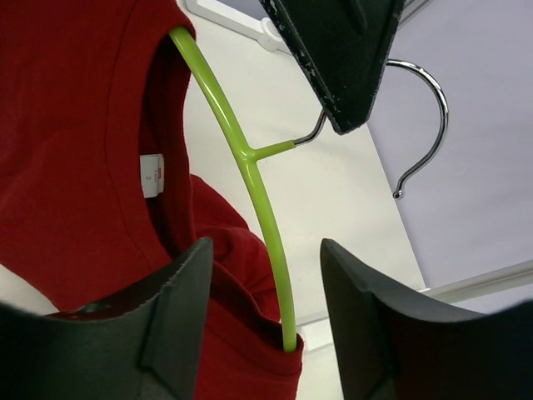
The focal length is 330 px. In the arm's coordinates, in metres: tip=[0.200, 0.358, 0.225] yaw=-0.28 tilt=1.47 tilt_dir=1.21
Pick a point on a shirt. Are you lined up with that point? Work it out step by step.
Shirt: pixel (95, 77)
Spot straight below the gripper: (123, 326)
Error right in the image ≈ -0.087 m
Error up in the image ≈ 0.069 m
Image right, in the arm's axes = (cos(yaw), sin(yaw)) = (cos(-0.28), sin(-0.28)) = (0.961, -0.276)
Image up, in the arm's axes = (-sin(yaw), cos(yaw)) = (0.276, 0.961)
Move = error right · image right + error up · image up = -0.087 · (0.961, -0.276) + 0.069 · (0.276, 0.961) = (-0.065, 0.090) m
Goal = tip + move = (0.200, 0.358) + (-0.065, 0.090) = (0.135, 0.448) m
Length of the move = √((-0.065)² + 0.090²) = 0.111 m
Lined up (within 0.02 m)? 0.111 ≥ 0.02, so no
